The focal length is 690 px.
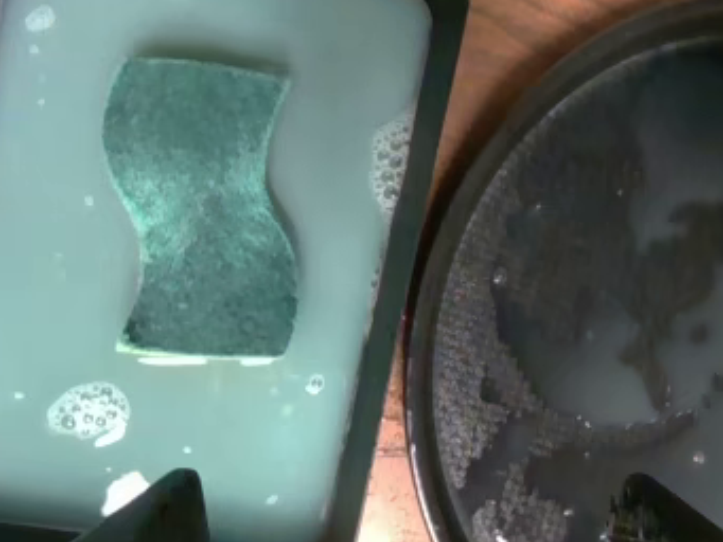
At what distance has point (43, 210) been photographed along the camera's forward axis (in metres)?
0.287

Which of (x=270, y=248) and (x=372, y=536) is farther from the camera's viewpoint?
(x=372, y=536)

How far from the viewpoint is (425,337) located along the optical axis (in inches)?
11.87

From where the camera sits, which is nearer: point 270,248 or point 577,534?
point 270,248

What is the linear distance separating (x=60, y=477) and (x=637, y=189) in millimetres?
283

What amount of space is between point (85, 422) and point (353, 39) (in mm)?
197

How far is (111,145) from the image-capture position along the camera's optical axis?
0.277m

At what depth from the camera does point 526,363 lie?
1.023 feet

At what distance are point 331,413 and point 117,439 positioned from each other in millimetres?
89

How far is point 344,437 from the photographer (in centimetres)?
30.3

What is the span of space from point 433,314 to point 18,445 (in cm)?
17.9

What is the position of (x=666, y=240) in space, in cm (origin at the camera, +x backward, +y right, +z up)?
(-31.9, 14.6, 1.5)

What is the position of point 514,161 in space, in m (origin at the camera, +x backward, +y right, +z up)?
(-0.308, 0.069, 0.049)

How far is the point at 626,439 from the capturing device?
319 millimetres

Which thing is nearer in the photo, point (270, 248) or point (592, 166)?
point (270, 248)

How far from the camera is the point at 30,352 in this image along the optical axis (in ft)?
0.944

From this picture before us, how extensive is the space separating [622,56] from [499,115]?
65mm

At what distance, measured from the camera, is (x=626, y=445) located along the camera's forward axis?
319mm

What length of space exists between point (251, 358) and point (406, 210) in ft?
0.296

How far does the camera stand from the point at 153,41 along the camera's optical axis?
291 millimetres

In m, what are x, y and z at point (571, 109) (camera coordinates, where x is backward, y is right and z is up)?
(-0.311, 0.097, 0.075)
